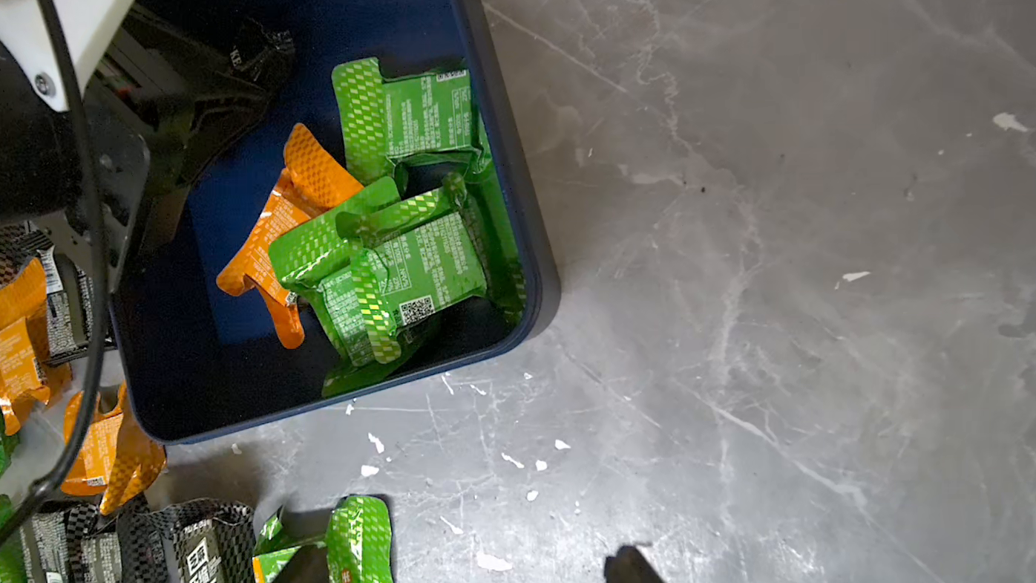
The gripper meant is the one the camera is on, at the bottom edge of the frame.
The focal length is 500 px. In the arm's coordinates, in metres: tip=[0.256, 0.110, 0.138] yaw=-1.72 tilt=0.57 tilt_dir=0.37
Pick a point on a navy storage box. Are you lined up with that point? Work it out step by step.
Navy storage box: pixel (207, 370)
Where the gripper would land: (548, 415)
Error right in the picture ≈ -0.174 m
Error up in the picture ≈ 0.013 m
Picture right, in the arm's axes = (cos(yaw), sin(yaw)) = (cos(-1.72), sin(-1.72)) = (-0.149, -0.989)
Picture up, in the arm's axes = (-sin(yaw), cos(yaw)) = (0.989, -0.149)
Move = error right × picture right + error up × picture up = -0.174 × (-0.149, -0.989) + 0.013 × (0.989, -0.149) = (0.039, 0.170) m
New position = tip + move = (0.256, 0.110) + (0.039, 0.170) = (0.295, 0.280) m
Distance to move = √(0.039² + 0.170²) = 0.174 m
Lined up (within 0.02 m)? 0.174 ≥ 0.02, so no
